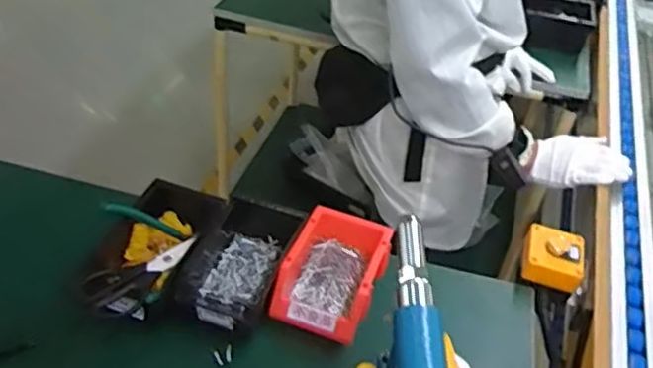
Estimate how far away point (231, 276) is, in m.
0.773
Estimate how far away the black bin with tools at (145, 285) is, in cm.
79.8
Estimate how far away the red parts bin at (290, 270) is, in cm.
80.0
